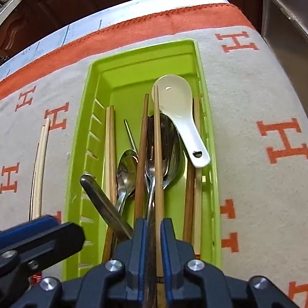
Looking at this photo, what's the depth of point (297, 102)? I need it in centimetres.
18 centimetres

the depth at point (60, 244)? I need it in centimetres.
10 centimetres

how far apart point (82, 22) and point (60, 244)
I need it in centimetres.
46 centimetres

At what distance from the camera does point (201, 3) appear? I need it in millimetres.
299 millimetres

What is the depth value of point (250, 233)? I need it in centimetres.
15 centimetres

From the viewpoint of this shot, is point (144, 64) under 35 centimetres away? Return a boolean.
True

